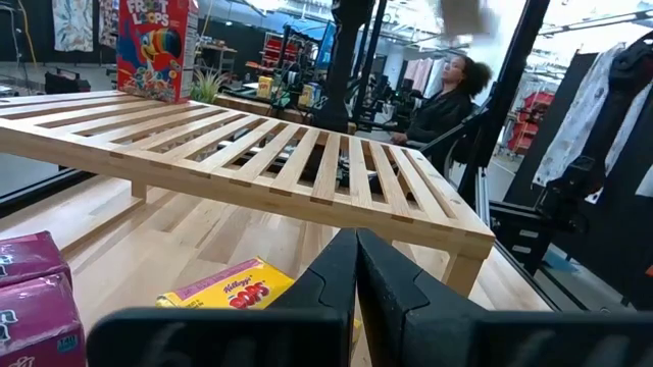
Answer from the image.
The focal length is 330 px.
How much more distant than the surface at (301, 194) is the table at pixel (324, 175)?
=> around 1.9 in
From the camera, how far is the yellow box at pixel (230, 291)?
=> around 7.4 in
What's the z-distance of the surface at (225, 284) from the camera?
=> around 7.5 in
I want to know how far the surface at (142, 186) is from the camera.
=> around 20.3 in
Depth reading at the surface at (345, 42)?
=> around 26.4 in
Which is at a greater distance from the camera, the surface at (92, 246) or the surface at (294, 89)?
=> the surface at (294, 89)
